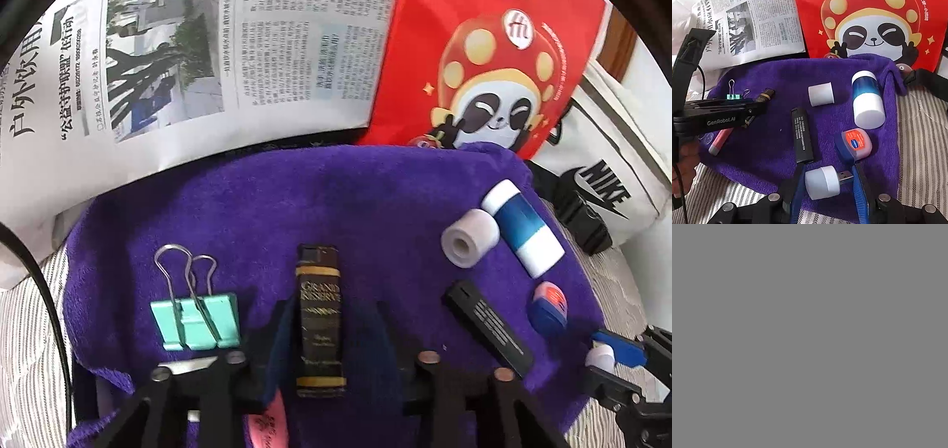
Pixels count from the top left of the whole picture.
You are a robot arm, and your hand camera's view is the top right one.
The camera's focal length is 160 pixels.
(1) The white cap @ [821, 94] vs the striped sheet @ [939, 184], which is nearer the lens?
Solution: That would be the striped sheet.
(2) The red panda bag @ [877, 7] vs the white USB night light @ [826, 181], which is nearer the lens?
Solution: That would be the white USB night light.
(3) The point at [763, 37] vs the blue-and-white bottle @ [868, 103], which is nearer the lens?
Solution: That would be the blue-and-white bottle @ [868, 103].
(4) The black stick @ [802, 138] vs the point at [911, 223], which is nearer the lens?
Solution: That would be the point at [911, 223].
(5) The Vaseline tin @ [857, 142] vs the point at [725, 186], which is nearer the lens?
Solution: That would be the Vaseline tin @ [857, 142].
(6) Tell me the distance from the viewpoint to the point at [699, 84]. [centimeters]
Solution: I'd estimate 34.5 cm.
